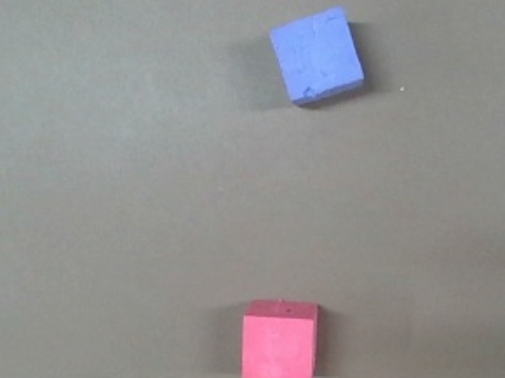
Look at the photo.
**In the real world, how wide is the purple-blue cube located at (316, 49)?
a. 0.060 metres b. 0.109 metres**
a

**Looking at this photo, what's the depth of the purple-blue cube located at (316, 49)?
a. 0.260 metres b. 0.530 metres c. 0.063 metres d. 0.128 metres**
b

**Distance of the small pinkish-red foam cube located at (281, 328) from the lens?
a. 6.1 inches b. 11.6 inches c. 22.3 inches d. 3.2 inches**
c

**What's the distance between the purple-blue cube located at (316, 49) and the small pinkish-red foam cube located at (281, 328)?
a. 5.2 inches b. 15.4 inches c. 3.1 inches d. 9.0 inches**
d

